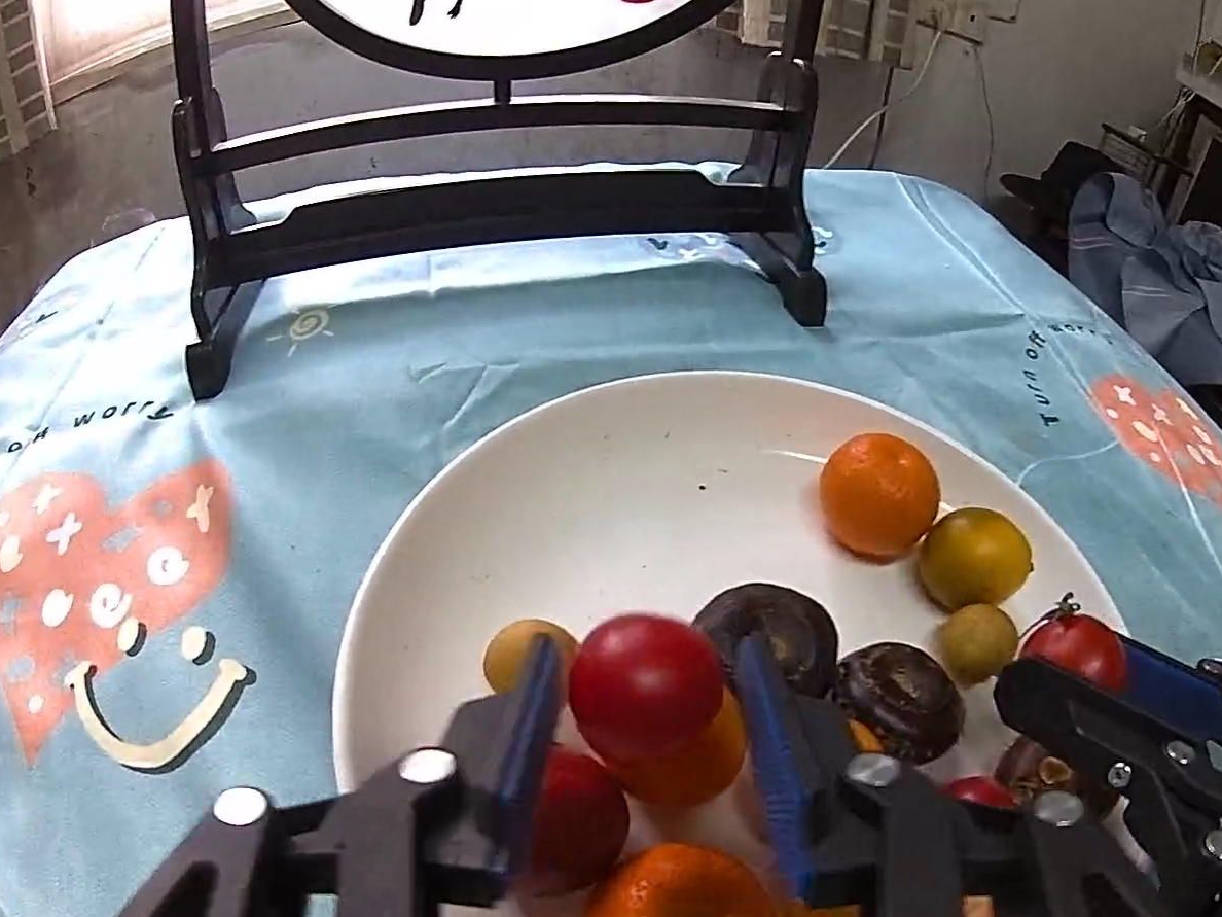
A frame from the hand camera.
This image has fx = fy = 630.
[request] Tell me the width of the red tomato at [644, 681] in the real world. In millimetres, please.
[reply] 28 millimetres.
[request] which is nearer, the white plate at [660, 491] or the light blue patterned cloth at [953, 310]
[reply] The white plate.
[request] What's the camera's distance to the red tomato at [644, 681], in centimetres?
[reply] 10.6 centimetres.
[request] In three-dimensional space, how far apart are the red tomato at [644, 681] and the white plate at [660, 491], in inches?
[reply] 5.4 inches.
